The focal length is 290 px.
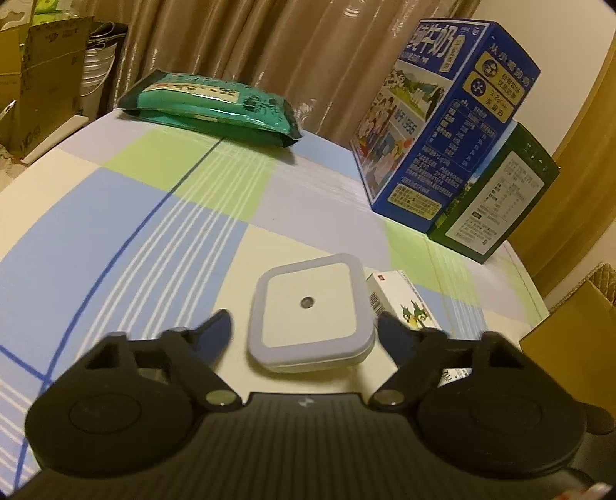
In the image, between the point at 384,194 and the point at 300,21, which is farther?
the point at 300,21

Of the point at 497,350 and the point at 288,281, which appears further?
the point at 288,281

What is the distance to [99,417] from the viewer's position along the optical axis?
1.68 inches

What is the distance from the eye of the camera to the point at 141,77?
3.133 feet

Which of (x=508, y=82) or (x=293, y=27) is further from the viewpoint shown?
(x=293, y=27)

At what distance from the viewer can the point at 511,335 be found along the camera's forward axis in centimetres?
28.4

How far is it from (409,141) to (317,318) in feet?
0.791

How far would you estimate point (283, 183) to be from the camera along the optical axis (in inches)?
11.50

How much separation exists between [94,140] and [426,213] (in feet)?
1.254

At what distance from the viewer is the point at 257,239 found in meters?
0.219

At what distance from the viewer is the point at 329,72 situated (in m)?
1.017

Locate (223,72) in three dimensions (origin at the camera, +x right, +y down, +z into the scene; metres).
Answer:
(-0.334, -0.706, 0.978)

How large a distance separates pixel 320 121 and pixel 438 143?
3.211ft

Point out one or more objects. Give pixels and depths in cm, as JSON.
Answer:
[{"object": "white square plug-in night light", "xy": [308, 308], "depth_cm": 14.2}, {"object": "dark green box", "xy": [497, 204], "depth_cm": 31.1}, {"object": "teal packet", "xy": [216, 104], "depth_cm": 27.5}, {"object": "tall blue milk carton", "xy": [443, 127], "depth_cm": 26.0}, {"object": "checked tablecloth", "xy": [135, 231], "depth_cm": 17.0}]

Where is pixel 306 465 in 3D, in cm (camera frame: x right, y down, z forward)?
(0.0, 4.0, 4.1)

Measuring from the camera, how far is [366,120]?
0.439 meters

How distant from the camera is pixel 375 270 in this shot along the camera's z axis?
25.6 cm

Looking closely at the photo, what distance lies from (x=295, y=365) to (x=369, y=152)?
33.8 cm
